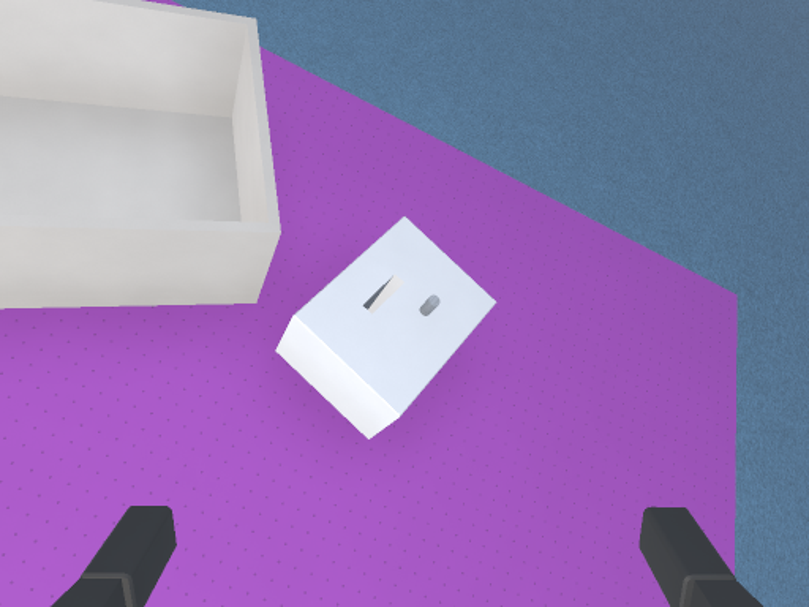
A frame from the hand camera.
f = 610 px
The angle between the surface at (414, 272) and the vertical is 90 deg.
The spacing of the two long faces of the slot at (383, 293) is 6 mm.
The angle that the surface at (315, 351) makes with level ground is 90 deg.
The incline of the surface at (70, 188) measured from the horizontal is 0 deg.
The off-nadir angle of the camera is 32 deg.
